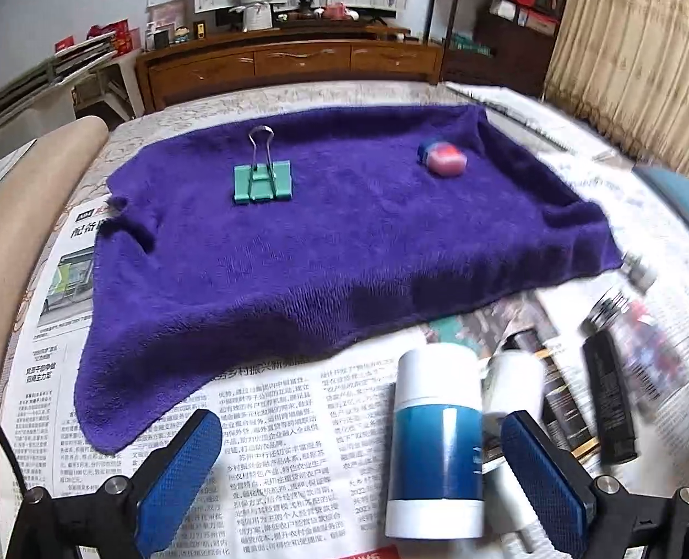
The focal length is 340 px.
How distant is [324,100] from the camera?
408 mm

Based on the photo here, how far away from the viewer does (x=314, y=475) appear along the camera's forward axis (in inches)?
4.78

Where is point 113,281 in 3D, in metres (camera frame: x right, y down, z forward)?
(-0.118, -0.002, 0.145)

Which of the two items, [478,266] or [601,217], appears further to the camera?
[601,217]

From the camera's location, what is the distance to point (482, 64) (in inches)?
76.39

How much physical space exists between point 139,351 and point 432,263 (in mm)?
138

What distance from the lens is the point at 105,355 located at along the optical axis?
0.390 ft

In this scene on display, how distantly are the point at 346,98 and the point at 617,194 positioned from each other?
374 mm

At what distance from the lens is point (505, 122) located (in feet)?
1.369

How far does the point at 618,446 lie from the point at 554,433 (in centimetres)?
4.0

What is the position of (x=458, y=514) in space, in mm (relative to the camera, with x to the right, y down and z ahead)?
(36, 74, 84)

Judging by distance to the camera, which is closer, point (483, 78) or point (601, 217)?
point (601, 217)

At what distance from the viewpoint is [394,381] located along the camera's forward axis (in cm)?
15.1

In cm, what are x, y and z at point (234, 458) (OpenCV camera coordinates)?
(-4.8, 7.4, 12.4)

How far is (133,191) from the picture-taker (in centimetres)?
19.8

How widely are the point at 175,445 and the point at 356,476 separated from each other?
7.6 cm

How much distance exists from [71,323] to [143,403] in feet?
0.308

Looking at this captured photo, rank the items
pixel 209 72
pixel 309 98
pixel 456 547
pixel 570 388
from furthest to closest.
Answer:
pixel 209 72, pixel 309 98, pixel 570 388, pixel 456 547

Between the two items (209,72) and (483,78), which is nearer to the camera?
(209,72)

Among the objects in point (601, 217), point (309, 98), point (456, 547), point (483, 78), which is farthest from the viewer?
point (483, 78)

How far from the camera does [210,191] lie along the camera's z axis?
24.3cm

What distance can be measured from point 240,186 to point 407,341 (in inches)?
6.25

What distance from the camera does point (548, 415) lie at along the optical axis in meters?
0.133
